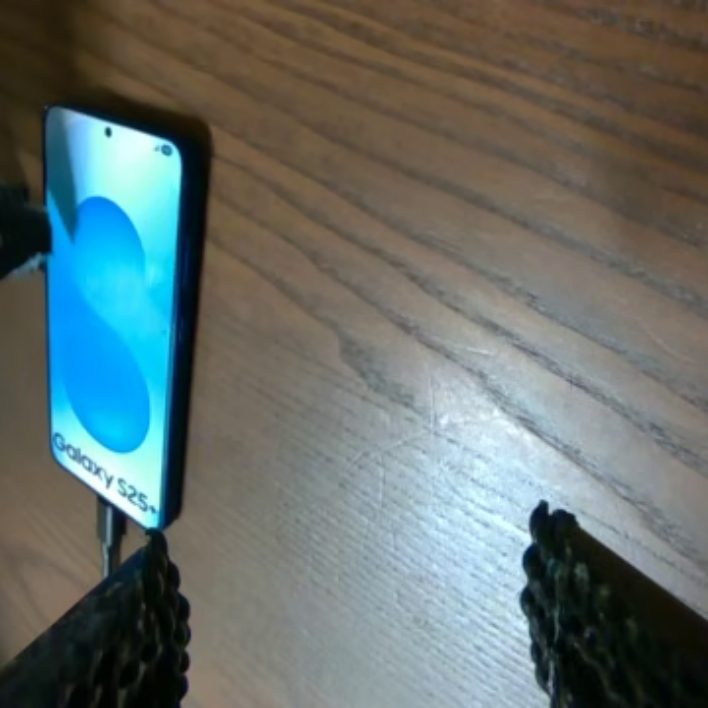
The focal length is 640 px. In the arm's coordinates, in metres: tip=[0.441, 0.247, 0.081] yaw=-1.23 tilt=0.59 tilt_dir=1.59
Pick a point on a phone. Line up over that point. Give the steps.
Phone: pixel (130, 150)
Going straight down, the gripper lands at: (515, 414)
Error right in the image ~ -0.126 m
Error up in the image ~ 0.069 m
Image right, in the arm's axes = (cos(yaw), sin(yaw)) = (cos(-1.23), sin(-1.23)) = (0.334, -0.942)
Image up, in the arm's axes = (-sin(yaw), cos(yaw)) = (0.942, 0.334)
Move = error right * image right + error up * image up = -0.126 * (0.334, -0.942) + 0.069 * (0.942, 0.334) = (0.023, 0.142) m
Goal = tip + move = (0.441, 0.247) + (0.023, 0.142) = (0.464, 0.389) m
Distance to move = sqrt(0.023**2 + 0.142**2) = 0.144 m
Lined up to begin with (within 0.02 m)? 0.144 >= 0.02, so no
